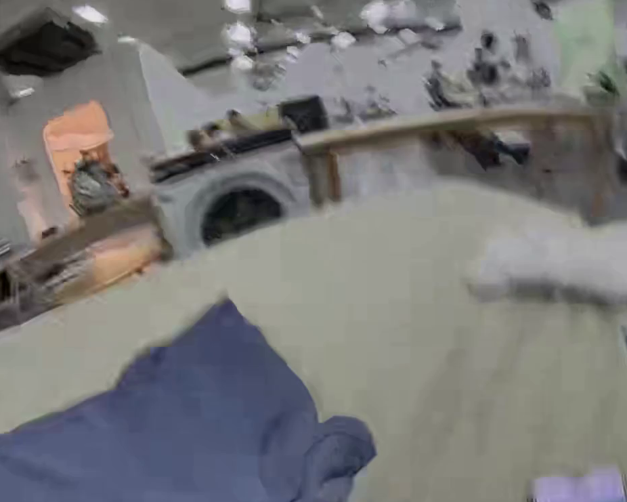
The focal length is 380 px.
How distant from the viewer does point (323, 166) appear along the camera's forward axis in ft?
5.503

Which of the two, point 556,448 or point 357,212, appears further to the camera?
point 357,212

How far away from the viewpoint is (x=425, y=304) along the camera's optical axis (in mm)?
466

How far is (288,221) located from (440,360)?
697 millimetres

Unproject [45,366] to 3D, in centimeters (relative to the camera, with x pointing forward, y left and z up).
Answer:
(57.2, 49.4, -18.1)

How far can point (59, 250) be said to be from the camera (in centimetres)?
158.4

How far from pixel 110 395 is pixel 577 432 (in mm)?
503

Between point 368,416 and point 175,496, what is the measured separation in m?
0.190

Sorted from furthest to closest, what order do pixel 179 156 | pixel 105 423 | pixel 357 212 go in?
1. pixel 179 156
2. pixel 357 212
3. pixel 105 423

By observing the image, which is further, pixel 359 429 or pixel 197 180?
pixel 197 180

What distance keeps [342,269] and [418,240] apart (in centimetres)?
15.4

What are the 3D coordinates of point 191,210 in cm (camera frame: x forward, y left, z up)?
(154.9, 49.7, 18.1)

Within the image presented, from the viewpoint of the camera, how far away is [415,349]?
0.385m

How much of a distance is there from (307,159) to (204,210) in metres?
0.470

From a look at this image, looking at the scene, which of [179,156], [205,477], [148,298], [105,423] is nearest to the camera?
[205,477]

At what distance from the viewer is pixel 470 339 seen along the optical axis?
1.238ft

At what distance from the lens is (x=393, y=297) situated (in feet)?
1.641

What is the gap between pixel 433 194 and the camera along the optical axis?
0.972 metres

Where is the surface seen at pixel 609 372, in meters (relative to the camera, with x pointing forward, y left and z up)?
(0.278, -0.278, -0.096)

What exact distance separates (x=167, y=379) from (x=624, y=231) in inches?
26.61

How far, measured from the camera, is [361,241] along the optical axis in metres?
0.737

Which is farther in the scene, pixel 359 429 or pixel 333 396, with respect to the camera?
pixel 333 396

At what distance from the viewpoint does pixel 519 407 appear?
0.902 feet
